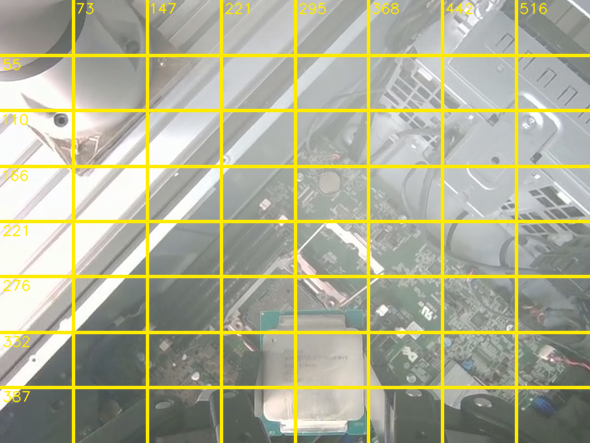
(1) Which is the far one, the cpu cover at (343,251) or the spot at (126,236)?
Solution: The cpu cover at (343,251)
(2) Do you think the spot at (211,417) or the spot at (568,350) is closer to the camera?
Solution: The spot at (211,417)
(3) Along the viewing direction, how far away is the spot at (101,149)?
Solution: 35.4 cm
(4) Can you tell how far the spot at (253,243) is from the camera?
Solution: 33.0 cm
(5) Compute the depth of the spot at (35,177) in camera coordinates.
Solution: 36.1 cm
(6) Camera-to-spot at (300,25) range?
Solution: 36.4 cm
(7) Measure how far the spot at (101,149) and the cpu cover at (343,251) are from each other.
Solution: 25.2 cm
